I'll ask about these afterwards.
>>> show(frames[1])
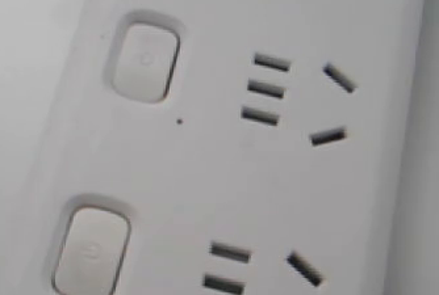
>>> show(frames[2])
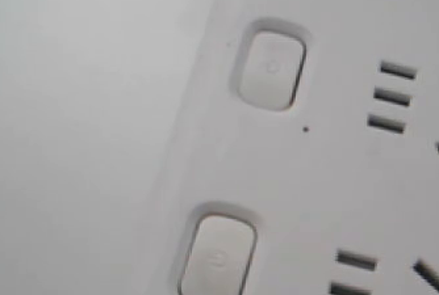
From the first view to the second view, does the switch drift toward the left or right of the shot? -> right
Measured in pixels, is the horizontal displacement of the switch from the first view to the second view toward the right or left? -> right
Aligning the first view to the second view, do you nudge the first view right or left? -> right
